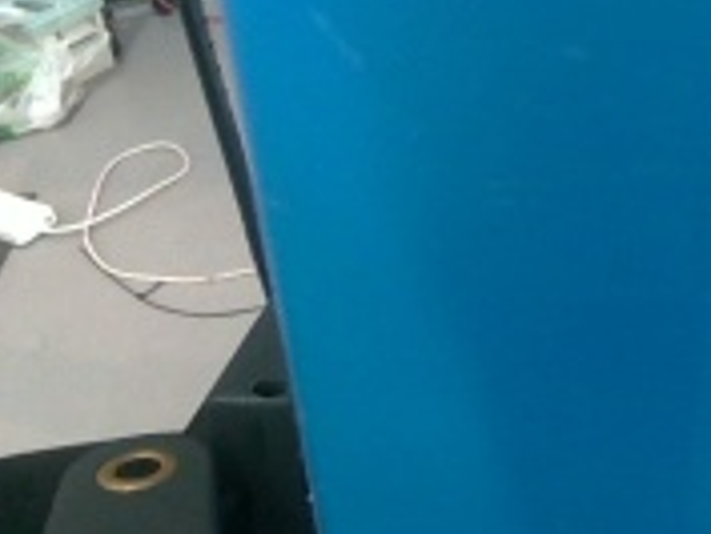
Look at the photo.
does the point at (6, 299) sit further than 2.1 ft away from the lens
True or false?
True.
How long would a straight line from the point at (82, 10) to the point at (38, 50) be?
0.7 ft.
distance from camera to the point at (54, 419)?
4.1 ft.
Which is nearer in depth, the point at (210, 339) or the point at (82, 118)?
The point at (210, 339).
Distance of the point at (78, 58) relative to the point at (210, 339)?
3.9 ft.
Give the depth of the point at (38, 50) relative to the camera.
7.0 ft.
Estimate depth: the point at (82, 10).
7.5 ft.
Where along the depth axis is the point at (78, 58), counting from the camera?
7.3 ft.
